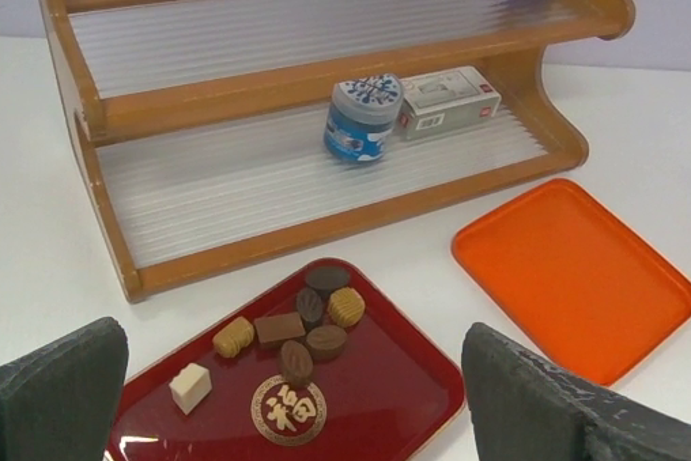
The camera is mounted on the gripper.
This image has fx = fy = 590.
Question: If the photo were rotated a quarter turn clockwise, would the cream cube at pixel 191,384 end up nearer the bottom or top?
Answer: top

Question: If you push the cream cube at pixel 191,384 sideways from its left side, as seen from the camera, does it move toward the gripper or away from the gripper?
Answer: toward the gripper

